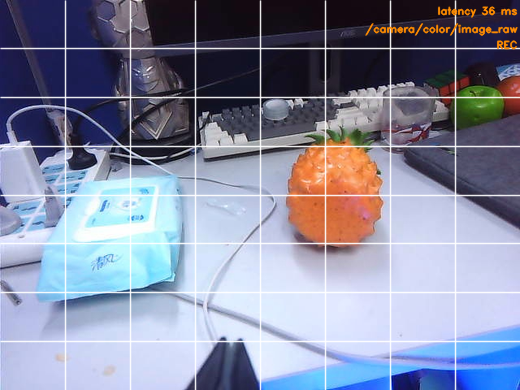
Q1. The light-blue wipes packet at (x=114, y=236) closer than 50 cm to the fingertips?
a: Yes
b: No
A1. a

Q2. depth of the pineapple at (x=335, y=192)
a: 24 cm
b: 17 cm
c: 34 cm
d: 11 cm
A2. c

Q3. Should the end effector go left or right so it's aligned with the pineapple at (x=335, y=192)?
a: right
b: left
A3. a

